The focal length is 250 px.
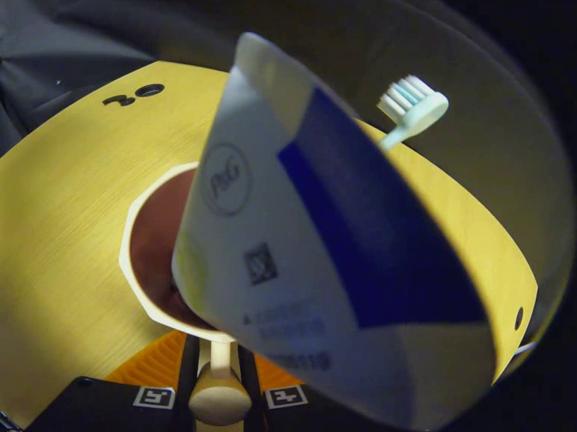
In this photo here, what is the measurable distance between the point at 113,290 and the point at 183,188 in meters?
0.151

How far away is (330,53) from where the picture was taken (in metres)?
0.247

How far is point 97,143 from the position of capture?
0.784ft

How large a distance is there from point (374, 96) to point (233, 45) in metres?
0.236

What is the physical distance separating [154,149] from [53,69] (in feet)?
1.729

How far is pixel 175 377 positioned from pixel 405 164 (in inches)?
14.07

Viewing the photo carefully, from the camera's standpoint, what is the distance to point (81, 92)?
0.373 m

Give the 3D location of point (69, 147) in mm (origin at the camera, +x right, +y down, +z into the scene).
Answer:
(-306, -121, 228)

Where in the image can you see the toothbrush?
(413, 108)

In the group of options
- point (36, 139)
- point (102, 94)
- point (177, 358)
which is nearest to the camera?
point (177, 358)

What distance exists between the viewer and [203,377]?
73 mm

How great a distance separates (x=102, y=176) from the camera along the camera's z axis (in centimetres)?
21.4

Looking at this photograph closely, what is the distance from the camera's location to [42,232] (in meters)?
0.160

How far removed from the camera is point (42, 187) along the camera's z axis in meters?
0.187

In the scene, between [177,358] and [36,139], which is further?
[36,139]

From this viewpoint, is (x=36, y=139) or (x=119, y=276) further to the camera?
(x=36, y=139)

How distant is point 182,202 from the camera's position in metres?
0.095

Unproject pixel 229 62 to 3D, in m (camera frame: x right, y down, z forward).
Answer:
(-0.080, -0.313, 0.340)

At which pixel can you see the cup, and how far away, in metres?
(132,272), 0.061 metres
